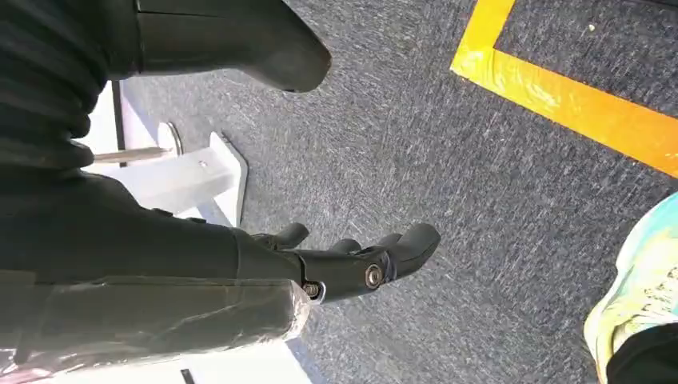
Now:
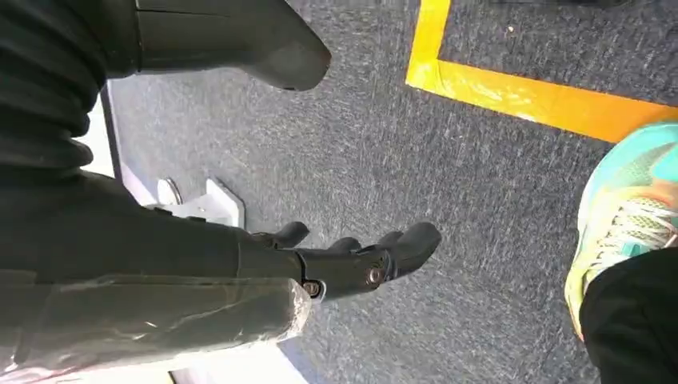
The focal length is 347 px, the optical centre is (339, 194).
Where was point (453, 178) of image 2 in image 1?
[484, 182]
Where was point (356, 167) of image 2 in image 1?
[376, 150]
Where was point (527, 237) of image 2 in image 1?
[554, 260]
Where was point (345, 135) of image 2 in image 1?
[370, 113]
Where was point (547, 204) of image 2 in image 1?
[585, 231]
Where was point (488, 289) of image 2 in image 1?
[497, 303]
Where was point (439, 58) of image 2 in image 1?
[495, 46]
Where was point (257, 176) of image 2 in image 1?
[265, 138]
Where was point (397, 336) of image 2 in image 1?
[390, 327]
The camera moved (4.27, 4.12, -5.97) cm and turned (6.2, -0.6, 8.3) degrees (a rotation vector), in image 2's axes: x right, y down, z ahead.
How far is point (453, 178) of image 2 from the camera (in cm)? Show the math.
In image 1: (484, 182)
Lens distortion: small
Without the rotation = (484, 182) rotated by (-6.2, 0.6, -8.3) degrees = (488, 198)
Shift in x = 488 - 453 = 35 px
Pixels from centre = 488 - 339 = 149 px
Depth = (focal length * move right - pixels from centre * move ahead) / shift = (347 * 4.27 - 149 * (-5.97)) / 35 = (1481.69 - (-889.53)) / 35 = 2371.22 / 35 = 67.7 cm
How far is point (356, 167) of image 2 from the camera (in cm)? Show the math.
In image 1: (376, 150)
Lens distortion: small
Without the rotation = (376, 150) rotated by (-6.2, 0.6, -8.3) degrees = (375, 183)
Shift in x = 375 - 356 = 19 px
Pixels from centre = 375 - 339 = 36 px
Depth = (focal length * move right - pixels from centre * move ahead) / shift = (347 * 4.27 - 36 * (-5.97)) / 19 = (1481.69 - (-214.92)) / 19 = 1696.61 / 19 = 89.3 cm
